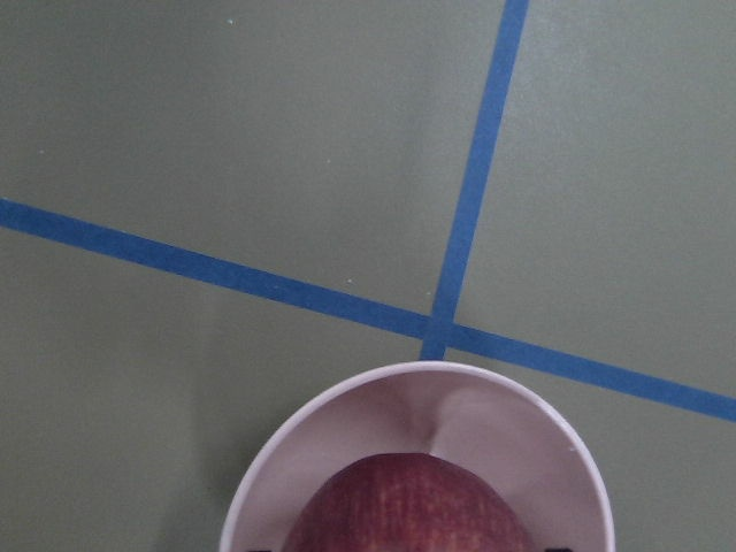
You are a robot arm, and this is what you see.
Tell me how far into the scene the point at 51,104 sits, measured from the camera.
About 0.200m.
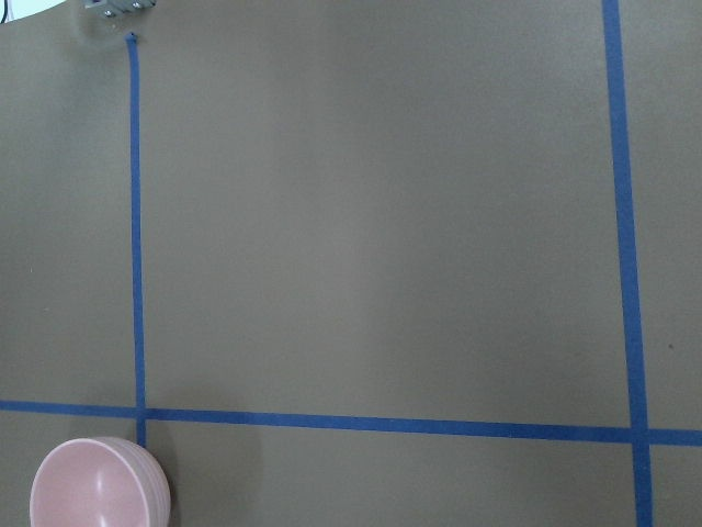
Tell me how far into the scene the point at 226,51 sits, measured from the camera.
About 0.422m.
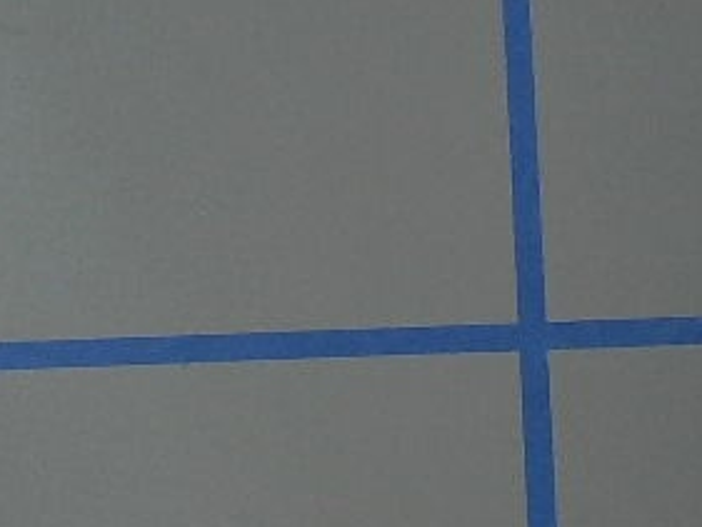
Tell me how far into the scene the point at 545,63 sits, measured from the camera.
About 0.431m.
